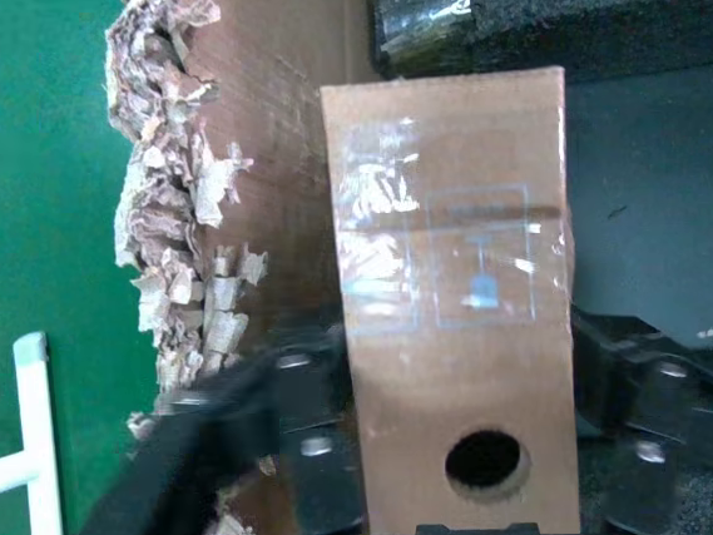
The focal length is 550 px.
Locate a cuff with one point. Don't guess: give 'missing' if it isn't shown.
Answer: missing
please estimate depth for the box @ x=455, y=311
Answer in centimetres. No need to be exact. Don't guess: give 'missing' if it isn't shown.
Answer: 13 centimetres.
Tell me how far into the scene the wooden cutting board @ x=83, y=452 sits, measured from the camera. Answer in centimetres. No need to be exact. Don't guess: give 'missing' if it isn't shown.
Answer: missing
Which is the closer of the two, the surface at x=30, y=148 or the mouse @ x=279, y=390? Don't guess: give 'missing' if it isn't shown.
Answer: missing
